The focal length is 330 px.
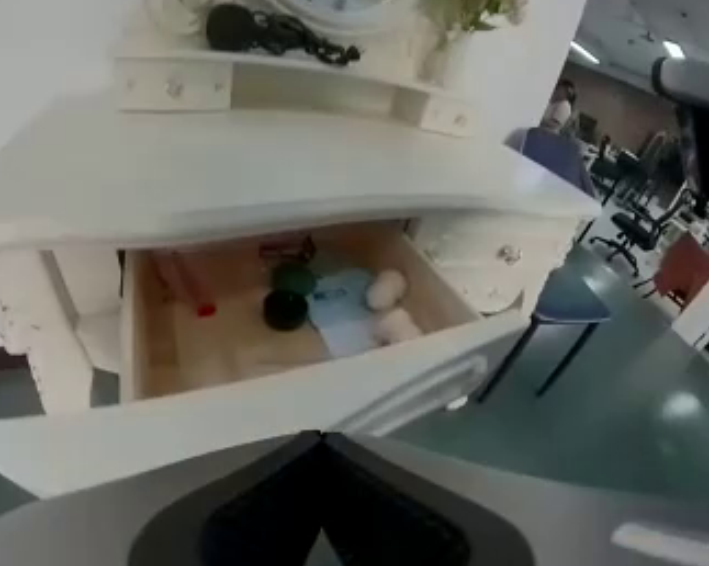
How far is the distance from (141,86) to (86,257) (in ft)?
0.934

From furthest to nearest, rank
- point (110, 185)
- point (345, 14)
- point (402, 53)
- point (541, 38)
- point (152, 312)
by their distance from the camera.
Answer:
point (541, 38) → point (402, 53) → point (345, 14) → point (152, 312) → point (110, 185)

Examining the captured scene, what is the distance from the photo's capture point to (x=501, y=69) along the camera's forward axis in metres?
0.791

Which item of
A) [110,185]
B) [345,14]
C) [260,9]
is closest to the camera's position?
[110,185]

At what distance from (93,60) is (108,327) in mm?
465

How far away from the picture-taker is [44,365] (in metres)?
0.263

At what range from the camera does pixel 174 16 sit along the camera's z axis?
1.273 ft

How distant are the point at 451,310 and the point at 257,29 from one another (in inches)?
18.57

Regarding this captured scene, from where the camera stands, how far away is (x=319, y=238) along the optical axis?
469mm

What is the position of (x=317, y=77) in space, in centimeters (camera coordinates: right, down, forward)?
(-6.3, -38.6, 55.9)

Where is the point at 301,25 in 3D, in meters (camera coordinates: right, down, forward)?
(-0.072, -0.400, 0.430)

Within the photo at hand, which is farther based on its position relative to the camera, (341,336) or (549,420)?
(549,420)

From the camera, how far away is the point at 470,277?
537 millimetres

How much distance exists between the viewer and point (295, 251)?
1.466 feet

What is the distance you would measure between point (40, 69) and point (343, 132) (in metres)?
0.529

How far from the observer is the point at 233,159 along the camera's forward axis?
0.328 m

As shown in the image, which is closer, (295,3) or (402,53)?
(295,3)

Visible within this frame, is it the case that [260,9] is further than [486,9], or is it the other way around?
[486,9]

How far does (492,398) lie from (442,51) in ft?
3.408

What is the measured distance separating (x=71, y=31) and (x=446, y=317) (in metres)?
0.697

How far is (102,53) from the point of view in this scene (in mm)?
386

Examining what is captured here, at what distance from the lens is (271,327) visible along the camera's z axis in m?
0.347

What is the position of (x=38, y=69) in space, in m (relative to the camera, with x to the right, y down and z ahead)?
(-0.510, -0.361, 0.342)
